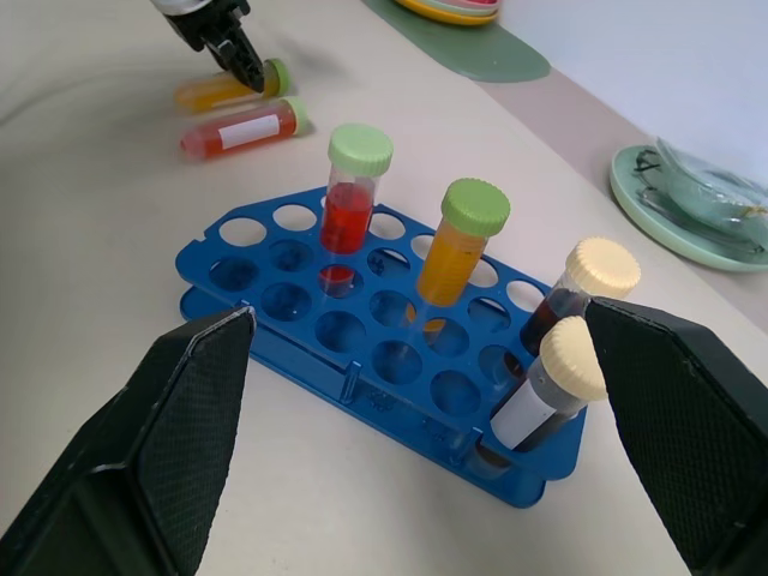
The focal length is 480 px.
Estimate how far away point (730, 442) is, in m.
0.06
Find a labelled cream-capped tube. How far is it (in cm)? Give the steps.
Location: (281, 119)
Opposite edges: (181, 149), (305, 111)
Size in pixels = sqrt((305 - 181)^2 + (149 - 111)^2) = 130 px
Actual size: about 11.5 cm
Distance = focal length * actual size / size in pixels = 480 * 11.5 / 130 = 42.5 cm
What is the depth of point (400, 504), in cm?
24.8
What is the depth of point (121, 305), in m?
0.29
